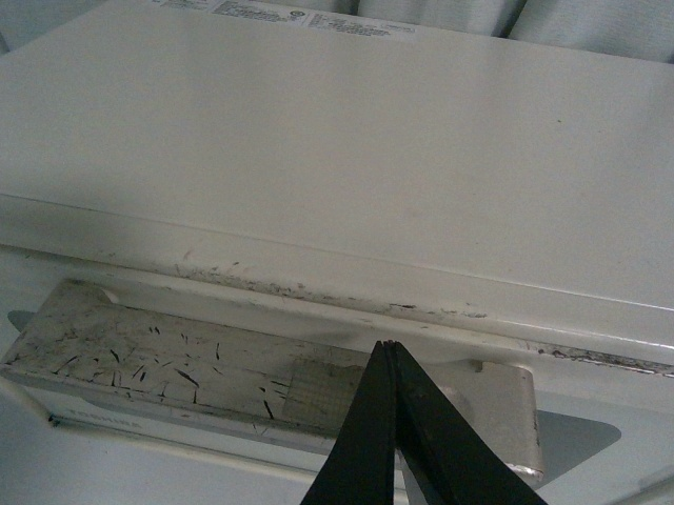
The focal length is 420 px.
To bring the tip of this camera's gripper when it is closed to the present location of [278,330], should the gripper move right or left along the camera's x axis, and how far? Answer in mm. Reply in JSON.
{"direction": "left", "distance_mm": 24}

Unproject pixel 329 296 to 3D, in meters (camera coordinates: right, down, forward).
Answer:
(-0.002, 0.010, 0.104)

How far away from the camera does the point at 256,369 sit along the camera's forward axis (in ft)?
0.341

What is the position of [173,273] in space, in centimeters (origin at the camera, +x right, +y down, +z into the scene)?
(-4.2, 0.4, 10.8)

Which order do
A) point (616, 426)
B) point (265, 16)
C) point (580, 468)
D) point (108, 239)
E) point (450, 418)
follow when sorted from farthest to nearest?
point (265, 16)
point (580, 468)
point (616, 426)
point (108, 239)
point (450, 418)

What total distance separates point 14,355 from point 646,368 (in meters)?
0.156

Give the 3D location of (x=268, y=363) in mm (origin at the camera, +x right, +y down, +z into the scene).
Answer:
(-17, 27, 105)

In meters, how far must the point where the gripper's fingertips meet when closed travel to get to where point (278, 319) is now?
0.026

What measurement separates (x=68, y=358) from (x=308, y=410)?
2.37 inches

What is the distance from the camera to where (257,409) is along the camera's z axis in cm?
9.8

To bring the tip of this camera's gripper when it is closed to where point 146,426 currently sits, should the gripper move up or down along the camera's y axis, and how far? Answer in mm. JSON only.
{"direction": "down", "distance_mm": 66}

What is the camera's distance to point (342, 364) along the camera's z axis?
0.349ft

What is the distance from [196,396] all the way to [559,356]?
9.0 cm

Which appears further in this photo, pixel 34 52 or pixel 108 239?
pixel 34 52

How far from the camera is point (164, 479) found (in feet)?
0.824

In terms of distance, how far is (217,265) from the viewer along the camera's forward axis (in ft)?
0.346

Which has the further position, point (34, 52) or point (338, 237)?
point (34, 52)

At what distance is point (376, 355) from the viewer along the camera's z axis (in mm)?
91

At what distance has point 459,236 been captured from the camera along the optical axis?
11.9cm

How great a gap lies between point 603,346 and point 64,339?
13.4 cm

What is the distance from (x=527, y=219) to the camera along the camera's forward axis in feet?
0.416

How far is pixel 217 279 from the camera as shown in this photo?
0.350ft

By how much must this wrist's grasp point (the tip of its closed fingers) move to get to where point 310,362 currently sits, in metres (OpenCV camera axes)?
(-0.015, 0.004, 0.006)

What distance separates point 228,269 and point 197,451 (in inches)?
6.71

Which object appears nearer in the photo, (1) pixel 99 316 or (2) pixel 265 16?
(1) pixel 99 316

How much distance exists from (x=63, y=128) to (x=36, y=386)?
86mm

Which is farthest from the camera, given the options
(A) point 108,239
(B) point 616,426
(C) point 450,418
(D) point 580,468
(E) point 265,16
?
(E) point 265,16
